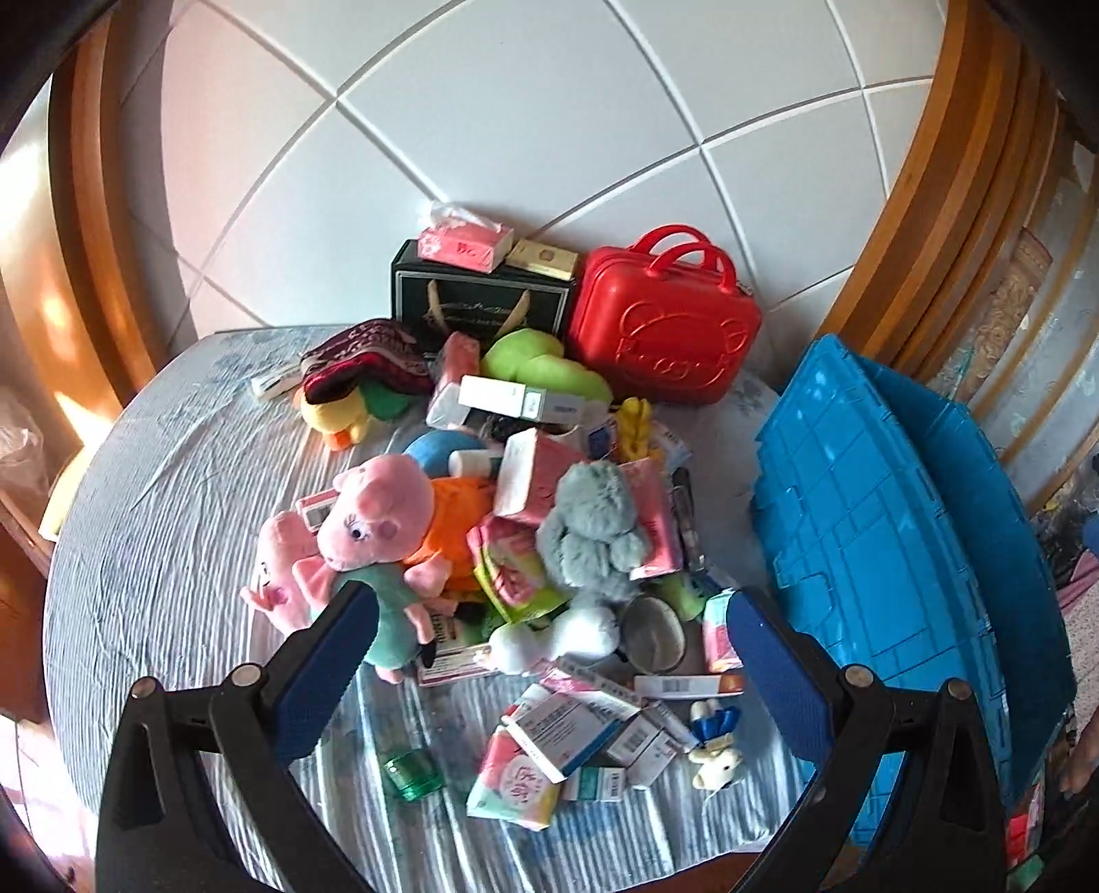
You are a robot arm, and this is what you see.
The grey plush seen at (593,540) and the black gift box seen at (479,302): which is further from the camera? The black gift box is the more distant one.
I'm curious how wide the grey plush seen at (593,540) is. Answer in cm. 9.3cm, roughly.
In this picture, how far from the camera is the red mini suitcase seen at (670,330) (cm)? Estimated at 58.9cm.
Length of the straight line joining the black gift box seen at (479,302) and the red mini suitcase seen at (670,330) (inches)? About 11.3in apart.
